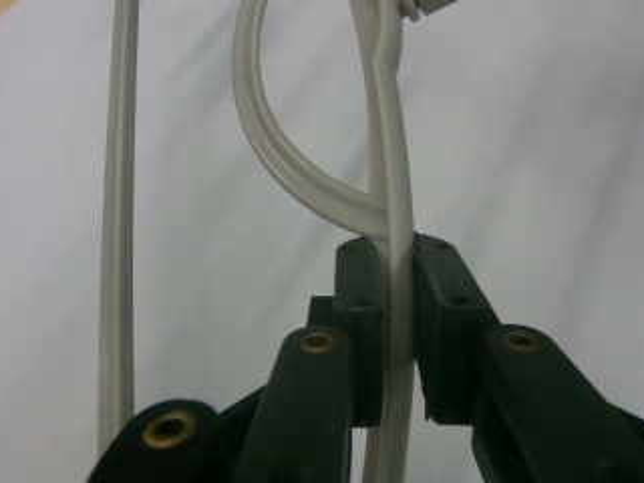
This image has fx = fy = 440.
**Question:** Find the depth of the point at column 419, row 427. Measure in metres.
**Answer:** 0.185 metres

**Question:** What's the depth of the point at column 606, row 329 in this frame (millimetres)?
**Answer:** 198 millimetres

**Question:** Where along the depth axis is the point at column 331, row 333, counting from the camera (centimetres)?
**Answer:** 6.7 centimetres

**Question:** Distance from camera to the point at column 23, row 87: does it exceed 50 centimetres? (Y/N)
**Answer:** N

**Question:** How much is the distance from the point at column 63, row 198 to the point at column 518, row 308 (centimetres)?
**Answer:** 23.8 centimetres

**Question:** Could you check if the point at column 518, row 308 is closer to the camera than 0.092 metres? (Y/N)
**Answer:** N

